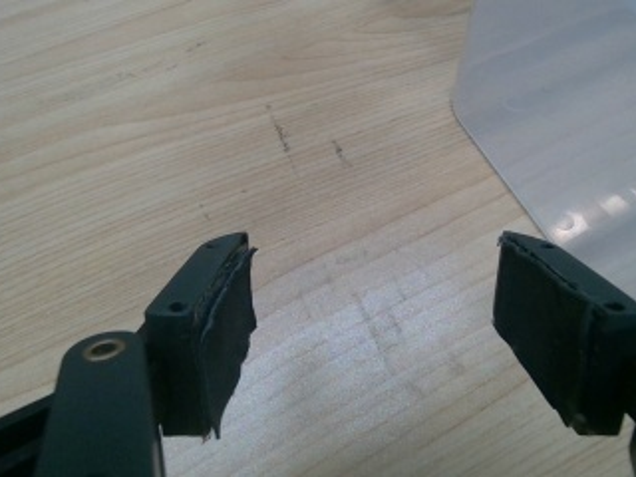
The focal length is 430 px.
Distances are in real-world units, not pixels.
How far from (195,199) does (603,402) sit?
0.159 m

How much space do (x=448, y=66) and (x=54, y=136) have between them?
0.190 metres

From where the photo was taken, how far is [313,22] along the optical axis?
224 millimetres

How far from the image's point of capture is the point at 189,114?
20.5cm

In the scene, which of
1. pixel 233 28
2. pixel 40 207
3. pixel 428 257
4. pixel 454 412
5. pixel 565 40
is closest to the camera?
pixel 565 40

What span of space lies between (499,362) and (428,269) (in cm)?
4.1

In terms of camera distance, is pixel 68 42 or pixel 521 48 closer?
pixel 521 48

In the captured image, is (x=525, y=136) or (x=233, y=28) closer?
(x=525, y=136)

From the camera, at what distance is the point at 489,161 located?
0.180 metres

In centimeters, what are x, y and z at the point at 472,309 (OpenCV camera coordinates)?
(5.6, 2.6, 15.6)

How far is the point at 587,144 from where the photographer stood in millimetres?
130

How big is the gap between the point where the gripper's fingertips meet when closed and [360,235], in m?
0.060

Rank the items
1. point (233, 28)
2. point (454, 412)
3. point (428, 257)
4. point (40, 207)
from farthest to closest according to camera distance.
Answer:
point (233, 28), point (40, 207), point (428, 257), point (454, 412)

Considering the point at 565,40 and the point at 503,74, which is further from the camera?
the point at 503,74

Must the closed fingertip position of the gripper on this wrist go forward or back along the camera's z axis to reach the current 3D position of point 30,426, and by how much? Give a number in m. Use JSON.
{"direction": "back", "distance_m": 0.052}

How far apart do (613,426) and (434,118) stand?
15.0 centimetres

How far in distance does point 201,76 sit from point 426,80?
4.33 inches

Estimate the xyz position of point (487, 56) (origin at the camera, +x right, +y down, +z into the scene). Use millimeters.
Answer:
(63, -67, 157)

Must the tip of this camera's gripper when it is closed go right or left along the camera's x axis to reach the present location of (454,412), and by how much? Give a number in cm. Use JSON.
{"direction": "right", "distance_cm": 3.2}

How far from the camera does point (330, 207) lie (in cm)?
17.9

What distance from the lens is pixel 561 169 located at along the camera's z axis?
0.476 ft

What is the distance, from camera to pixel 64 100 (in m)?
0.214

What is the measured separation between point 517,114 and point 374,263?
7.6 cm

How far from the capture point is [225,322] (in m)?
0.082

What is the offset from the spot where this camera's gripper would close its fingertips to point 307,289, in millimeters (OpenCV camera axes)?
(-18, 13, 52)

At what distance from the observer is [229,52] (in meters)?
0.220

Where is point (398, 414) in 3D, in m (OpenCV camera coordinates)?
(0.027, 0.059, 0.143)
